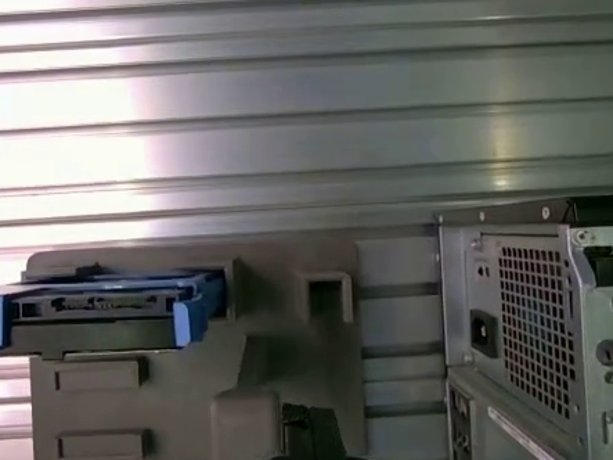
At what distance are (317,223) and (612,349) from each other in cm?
20.2

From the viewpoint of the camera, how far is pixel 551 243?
243 millimetres

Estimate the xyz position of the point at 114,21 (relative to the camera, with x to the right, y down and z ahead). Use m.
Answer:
(-0.132, -0.143, 0.363)

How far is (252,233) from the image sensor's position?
36.8cm

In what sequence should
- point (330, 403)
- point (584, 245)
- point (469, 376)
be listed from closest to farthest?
1. point (584, 245)
2. point (469, 376)
3. point (330, 403)

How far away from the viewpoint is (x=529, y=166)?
1.244ft

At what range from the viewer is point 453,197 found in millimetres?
376

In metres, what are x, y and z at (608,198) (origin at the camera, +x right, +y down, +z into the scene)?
(0.110, -0.011, 0.204)

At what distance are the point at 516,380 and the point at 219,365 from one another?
0.591 ft

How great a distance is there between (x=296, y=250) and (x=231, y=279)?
60 mm

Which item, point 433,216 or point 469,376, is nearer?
point 469,376

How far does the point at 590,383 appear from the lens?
0.20 meters

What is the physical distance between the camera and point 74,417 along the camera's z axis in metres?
0.35

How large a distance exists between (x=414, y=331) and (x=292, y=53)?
0.674 ft

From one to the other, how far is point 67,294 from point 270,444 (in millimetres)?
102

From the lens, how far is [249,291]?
0.36 m

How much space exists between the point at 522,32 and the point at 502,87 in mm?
41

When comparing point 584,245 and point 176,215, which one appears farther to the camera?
point 176,215

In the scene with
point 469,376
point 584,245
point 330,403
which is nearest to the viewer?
point 584,245

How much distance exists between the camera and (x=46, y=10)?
14.18 inches

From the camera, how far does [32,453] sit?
1.174 ft

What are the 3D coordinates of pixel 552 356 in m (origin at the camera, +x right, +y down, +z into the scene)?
(0.102, 0.053, 0.234)
